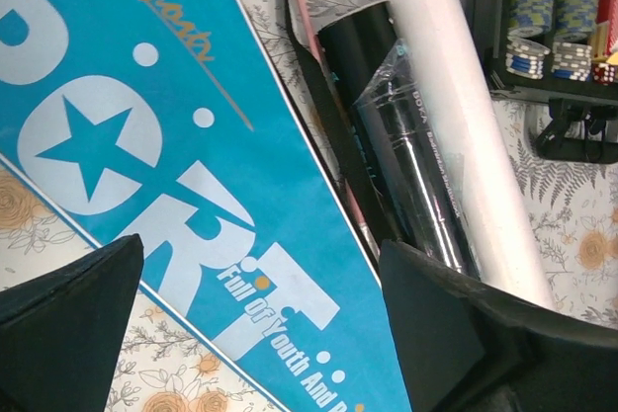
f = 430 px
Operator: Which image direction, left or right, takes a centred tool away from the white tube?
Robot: Left.
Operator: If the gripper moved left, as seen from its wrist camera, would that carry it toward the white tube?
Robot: No.
